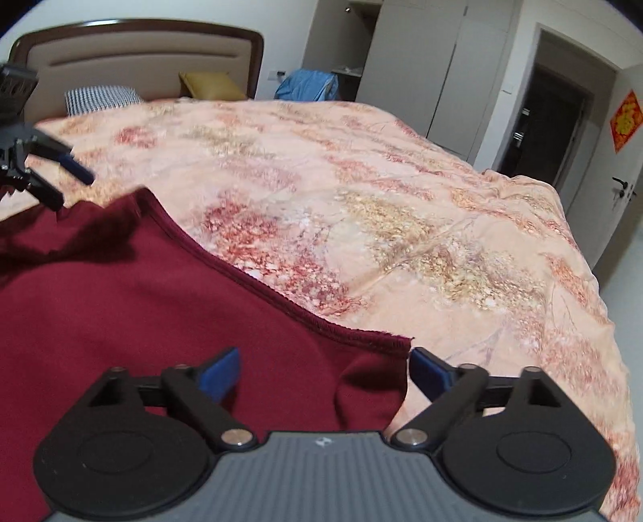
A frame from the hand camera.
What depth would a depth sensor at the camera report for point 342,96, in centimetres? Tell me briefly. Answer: Looks like 269.5 cm.
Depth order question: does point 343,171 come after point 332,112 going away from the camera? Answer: No.
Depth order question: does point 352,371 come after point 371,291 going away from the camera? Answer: No.
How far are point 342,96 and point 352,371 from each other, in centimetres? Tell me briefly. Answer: About 320.9 cm apart.
